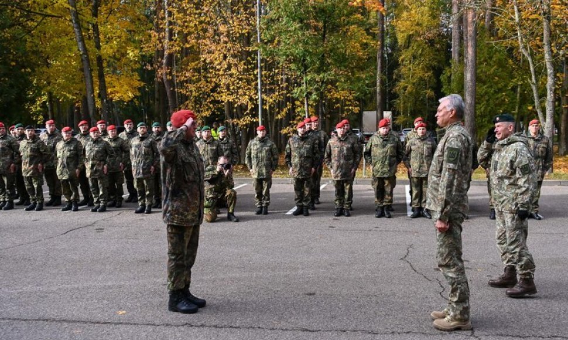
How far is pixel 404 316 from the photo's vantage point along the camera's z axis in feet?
16.4

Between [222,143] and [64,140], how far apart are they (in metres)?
3.93

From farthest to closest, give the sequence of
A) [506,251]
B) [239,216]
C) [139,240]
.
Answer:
[239,216] → [139,240] → [506,251]

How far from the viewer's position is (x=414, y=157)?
10945mm

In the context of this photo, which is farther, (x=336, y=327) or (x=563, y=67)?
(x=563, y=67)

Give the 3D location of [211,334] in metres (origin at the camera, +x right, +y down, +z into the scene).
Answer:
(-0.67, 1.51, 4.64)

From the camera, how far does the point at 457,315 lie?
15.2ft

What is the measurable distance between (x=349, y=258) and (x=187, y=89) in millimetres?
17885

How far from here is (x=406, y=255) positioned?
295 inches

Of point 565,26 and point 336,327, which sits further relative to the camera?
point 565,26

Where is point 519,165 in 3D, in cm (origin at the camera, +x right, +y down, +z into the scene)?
(262, -6, 563)

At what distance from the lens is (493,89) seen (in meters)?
24.3

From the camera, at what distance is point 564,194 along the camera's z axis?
14.2 m

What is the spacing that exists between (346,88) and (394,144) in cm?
821

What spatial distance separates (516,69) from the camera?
2666cm

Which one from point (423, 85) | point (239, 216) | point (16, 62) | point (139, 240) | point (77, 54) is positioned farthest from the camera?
point (423, 85)

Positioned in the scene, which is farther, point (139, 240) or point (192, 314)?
point (139, 240)

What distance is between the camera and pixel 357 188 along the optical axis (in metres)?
16.1

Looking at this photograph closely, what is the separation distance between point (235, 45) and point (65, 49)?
23.8ft

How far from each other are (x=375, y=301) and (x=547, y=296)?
1.93 meters

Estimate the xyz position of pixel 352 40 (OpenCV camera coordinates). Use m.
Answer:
(2.51, -4.71, 18.45)

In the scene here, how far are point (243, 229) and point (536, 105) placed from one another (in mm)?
14658

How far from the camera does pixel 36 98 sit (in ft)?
112
